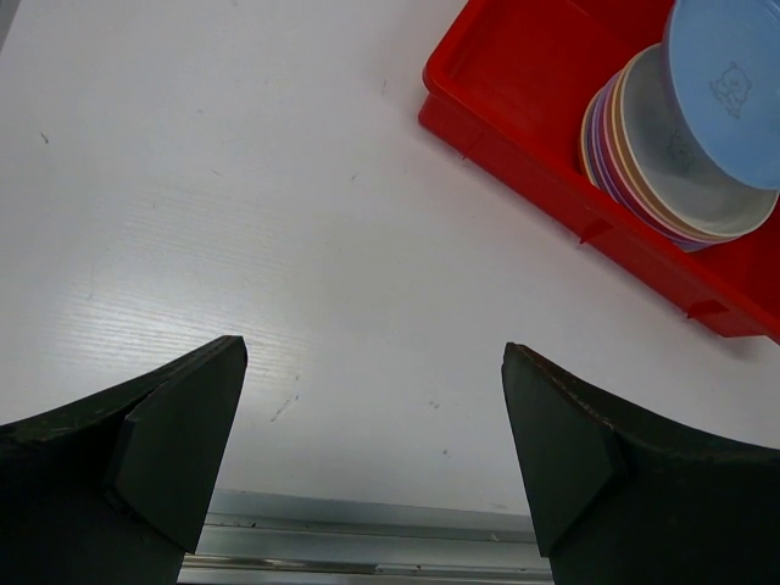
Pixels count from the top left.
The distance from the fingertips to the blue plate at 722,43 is 0.432 m.
